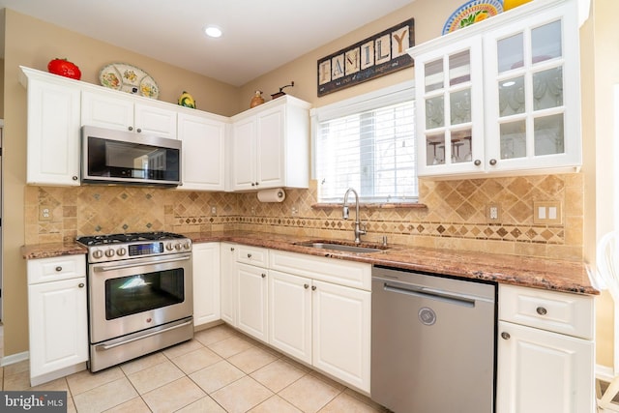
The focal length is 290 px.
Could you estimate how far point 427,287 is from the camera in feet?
4.92

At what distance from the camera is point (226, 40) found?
108 inches

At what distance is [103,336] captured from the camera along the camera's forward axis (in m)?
2.19

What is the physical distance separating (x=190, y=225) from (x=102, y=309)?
133 centimetres

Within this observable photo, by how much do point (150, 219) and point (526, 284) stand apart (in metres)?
3.20

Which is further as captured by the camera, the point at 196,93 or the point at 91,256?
the point at 196,93

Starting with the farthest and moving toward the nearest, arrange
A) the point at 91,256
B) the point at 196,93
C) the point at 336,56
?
1. the point at 196,93
2. the point at 336,56
3. the point at 91,256

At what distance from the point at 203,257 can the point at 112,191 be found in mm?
1100

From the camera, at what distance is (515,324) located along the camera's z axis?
1.28m

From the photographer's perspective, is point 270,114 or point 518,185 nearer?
point 518,185

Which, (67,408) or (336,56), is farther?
(336,56)

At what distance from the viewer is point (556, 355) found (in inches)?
46.3

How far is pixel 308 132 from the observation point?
115 inches

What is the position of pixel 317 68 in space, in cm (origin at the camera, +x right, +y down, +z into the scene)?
(8, -138, 289)

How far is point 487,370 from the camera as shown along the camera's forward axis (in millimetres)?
1324

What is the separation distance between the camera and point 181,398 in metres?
1.88

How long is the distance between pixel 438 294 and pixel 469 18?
1.80m

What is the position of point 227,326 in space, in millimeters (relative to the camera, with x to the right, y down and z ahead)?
(-856, 1257, 3021)

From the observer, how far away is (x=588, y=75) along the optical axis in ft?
5.19

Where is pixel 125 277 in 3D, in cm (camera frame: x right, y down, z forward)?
(-147, 56, 230)

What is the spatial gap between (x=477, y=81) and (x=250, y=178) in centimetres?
221

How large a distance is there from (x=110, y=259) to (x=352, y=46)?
269cm

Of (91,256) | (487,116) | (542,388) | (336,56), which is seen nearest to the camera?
(542,388)
